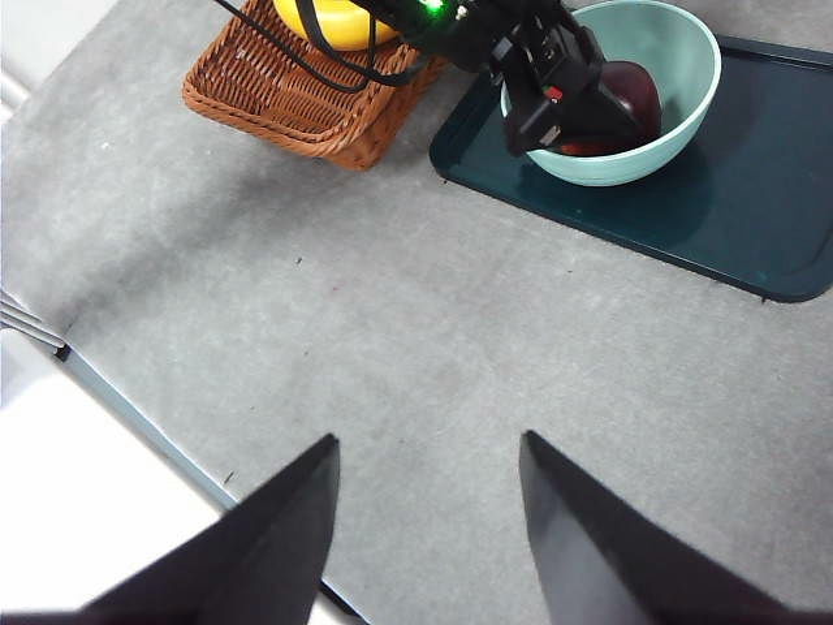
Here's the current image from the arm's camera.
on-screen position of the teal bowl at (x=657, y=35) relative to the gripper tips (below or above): above
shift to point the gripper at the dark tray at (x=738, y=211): right by 175 millimeters, then up by 4 millimeters
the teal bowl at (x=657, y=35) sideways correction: right by 138 millimeters
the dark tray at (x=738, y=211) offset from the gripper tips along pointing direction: 226 millimeters
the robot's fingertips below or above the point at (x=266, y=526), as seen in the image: above
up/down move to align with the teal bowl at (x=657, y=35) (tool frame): up by 98 millimeters
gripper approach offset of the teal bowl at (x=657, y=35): 283 millimeters
